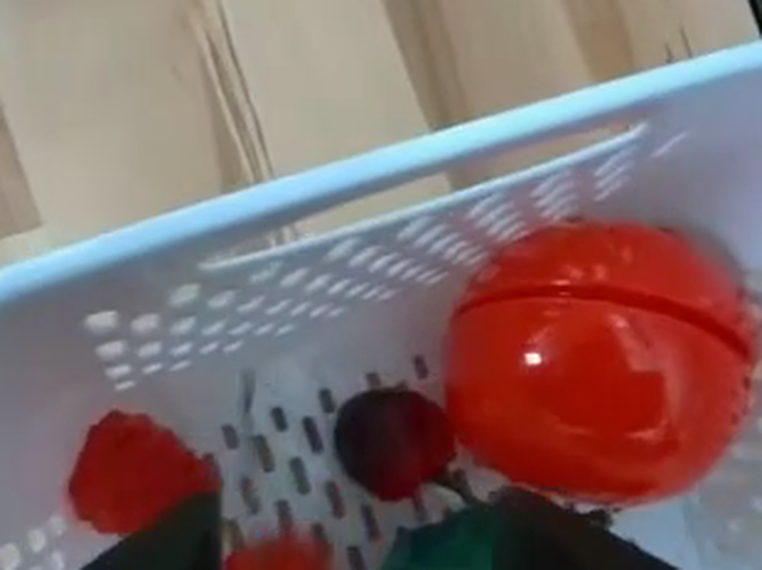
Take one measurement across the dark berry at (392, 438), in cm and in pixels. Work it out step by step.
True span ~ 2.3 cm
Endpoints: (376, 388), (411, 495)
Span in pixels = sqrt((411 - 376)**2 + (495 - 388)**2) = 113 px
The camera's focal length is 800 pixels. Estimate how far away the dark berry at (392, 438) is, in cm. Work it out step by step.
Depth = focal length * true span / span in pixels = 800 * 2.3 / 113 = 16.3 cm
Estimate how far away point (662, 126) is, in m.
0.107
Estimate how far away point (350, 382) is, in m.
0.168
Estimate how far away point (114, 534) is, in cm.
15.9
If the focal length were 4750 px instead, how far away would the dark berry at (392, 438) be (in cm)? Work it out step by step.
Depth = focal length * true span / span in pixels = 4750 * 2.3 / 113 = 96.7 cm
